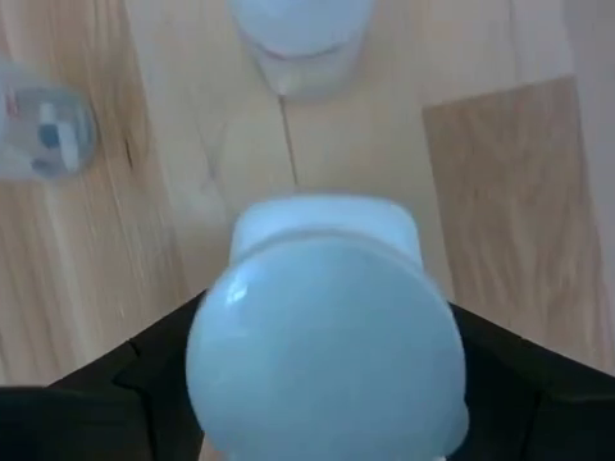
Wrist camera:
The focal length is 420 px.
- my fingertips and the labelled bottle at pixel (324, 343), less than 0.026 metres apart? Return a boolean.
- False
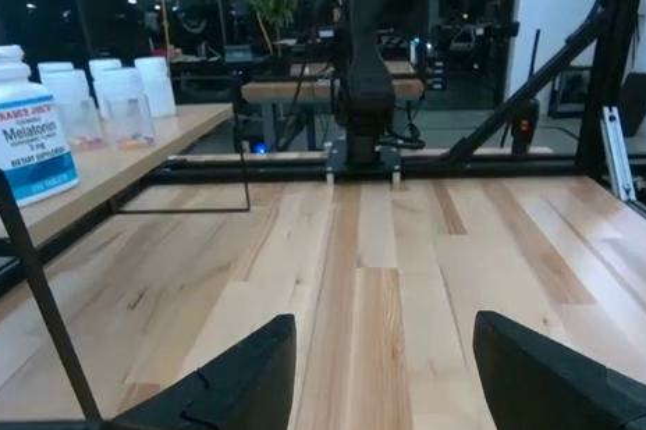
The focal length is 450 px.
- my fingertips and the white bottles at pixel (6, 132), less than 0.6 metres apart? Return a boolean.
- True
